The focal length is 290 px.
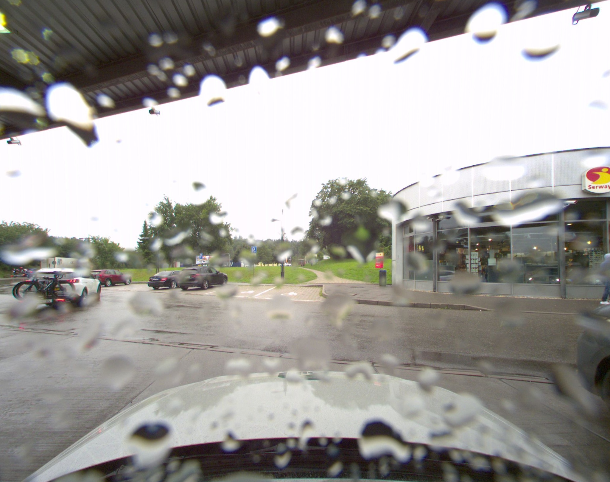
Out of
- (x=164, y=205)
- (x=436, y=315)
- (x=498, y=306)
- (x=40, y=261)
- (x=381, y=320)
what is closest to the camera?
(x=381, y=320)

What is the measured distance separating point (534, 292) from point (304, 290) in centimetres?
1056

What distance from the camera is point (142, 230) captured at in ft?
154

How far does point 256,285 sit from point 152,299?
304 inches

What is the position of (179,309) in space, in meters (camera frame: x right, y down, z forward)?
(-4.60, 2.47, 10.27)

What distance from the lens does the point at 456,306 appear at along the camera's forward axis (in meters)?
9.48

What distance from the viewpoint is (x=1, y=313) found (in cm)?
897

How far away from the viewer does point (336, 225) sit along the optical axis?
45.9 m

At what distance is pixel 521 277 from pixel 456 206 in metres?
3.82

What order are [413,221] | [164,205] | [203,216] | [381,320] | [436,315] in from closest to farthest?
[381,320]
[436,315]
[413,221]
[203,216]
[164,205]

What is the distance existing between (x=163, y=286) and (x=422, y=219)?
1842 cm

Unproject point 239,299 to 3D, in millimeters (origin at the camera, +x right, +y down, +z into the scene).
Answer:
(-3154, 2764, 13622)

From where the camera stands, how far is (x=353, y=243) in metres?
49.6

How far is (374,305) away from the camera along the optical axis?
34.0ft

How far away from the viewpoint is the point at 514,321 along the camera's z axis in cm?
752

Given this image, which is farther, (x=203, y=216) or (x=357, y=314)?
(x=203, y=216)

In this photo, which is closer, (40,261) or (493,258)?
(493,258)

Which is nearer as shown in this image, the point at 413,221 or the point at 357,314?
the point at 357,314

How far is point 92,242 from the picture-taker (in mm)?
68755

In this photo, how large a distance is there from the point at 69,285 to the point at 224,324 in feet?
23.8

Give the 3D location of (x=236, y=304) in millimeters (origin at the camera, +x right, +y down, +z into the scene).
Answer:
(-2766, 2531, 11358)

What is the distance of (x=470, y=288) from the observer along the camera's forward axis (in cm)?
1264

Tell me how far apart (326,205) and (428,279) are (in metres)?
29.0
